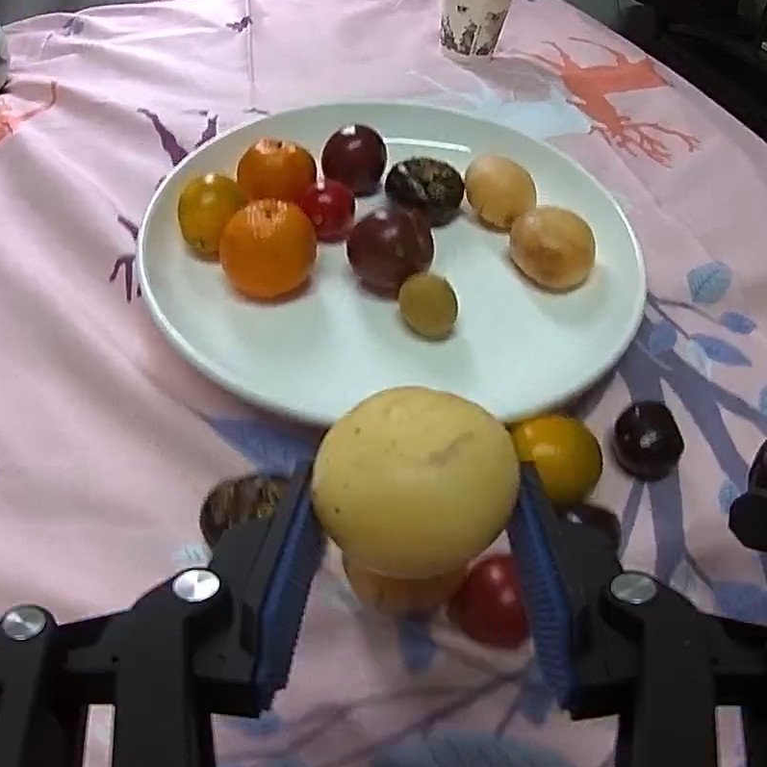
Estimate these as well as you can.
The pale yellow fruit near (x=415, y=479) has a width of 37 mm.
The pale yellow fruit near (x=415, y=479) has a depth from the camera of 97 mm.
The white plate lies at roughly 272 mm from the camera.
